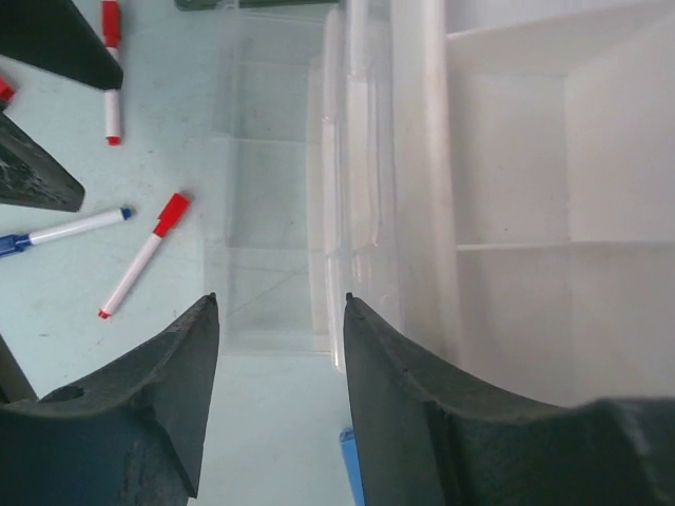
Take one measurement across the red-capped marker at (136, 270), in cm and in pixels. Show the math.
Physical span ≈ 10.6 cm
Endpoints: (106, 319), (184, 195)
Span in the image = √((184 − 106)² + (319 − 195)²) = 146 px
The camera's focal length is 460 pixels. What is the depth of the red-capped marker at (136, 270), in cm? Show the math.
Depth = focal length × physical span / span in the image = 460 × 10.6 / 146 = 33.4 cm
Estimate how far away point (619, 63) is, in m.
0.139
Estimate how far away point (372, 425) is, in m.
0.104
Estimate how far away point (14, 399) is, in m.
0.328
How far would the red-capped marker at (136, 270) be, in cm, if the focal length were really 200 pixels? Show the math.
Depth = focal length × physical span / span in the image = 200 × 10.6 / 146 = 14.5 cm
